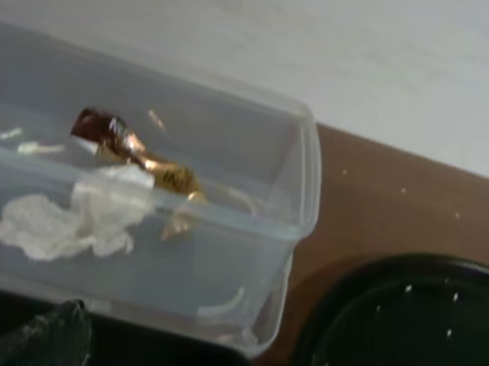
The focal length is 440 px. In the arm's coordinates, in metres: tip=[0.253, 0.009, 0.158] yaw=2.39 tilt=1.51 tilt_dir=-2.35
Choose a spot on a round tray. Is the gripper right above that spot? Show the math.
Round tray: at (426, 327)
Spot straight below the gripper: below the image
Error right in the image ≈ 0.163 m
Error up in the image ≈ 0.176 m
Image right, in the arm's axes = (cos(yaw), sin(yaw)) = (cos(2.39), sin(2.39)) = (-0.731, 0.683)
Image up, in the arm's axes = (-sin(yaw), cos(yaw)) = (-0.683, -0.731)
Move = error right · image right + error up · image up = 0.163 · (-0.731, 0.683) + 0.176 · (-0.683, -0.731) = (-0.239, -0.017) m
New position = tip + move = (0.253, 0.009) + (-0.239, -0.017) = (0.014, -0.008) m
Length of the move = √((-0.239)² + (-0.017)²) = 0.240 m
Lined up (within 0.02 m)? 0.240 ≥ 0.02, so no
